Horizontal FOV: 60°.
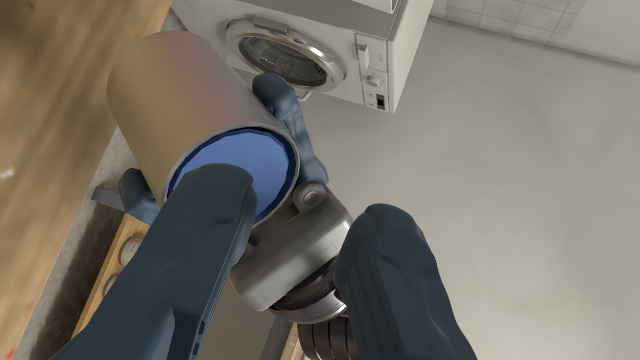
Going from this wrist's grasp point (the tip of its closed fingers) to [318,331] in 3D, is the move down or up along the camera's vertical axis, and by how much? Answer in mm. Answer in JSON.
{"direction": "down", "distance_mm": 88}

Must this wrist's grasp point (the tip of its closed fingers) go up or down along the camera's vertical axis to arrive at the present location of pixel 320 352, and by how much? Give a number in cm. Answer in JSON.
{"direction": "down", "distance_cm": 10.3}

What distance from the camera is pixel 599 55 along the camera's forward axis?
230.1cm

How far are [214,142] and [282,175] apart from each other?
0.04m

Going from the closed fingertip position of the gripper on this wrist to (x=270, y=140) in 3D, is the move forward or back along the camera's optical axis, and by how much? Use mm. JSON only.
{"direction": "forward", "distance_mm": 111}

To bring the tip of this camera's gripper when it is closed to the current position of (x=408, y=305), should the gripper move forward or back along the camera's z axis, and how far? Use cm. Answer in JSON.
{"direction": "back", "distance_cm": 2.3}

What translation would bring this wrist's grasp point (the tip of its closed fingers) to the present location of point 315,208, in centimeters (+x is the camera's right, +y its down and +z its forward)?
(0.3, 0.5, 17.6)

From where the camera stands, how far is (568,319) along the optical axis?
82.17 inches

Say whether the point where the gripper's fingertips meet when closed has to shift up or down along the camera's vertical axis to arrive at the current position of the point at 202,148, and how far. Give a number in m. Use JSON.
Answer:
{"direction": "up", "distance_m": 0.023}

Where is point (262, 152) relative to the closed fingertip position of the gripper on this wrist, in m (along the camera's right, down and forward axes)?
(-0.019, -0.022, 0.112)

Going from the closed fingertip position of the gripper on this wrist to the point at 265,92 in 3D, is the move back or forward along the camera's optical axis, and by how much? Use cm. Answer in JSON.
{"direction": "forward", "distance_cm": 12.8}

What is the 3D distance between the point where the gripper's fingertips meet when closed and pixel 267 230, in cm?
18.3

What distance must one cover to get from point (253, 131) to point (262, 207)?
0.04 m

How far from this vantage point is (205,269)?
0.298 feet

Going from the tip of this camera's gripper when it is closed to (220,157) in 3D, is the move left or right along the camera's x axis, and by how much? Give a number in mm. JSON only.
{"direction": "left", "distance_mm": 36}

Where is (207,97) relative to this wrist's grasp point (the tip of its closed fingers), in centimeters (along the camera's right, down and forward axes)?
(-4.2, -4.5, 10.7)

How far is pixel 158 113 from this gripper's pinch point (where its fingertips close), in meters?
0.13

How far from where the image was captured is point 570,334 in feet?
6.80

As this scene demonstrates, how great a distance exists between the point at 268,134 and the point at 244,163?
1.6 cm

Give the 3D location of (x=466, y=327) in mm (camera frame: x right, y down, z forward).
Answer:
(566, 570, 2128)
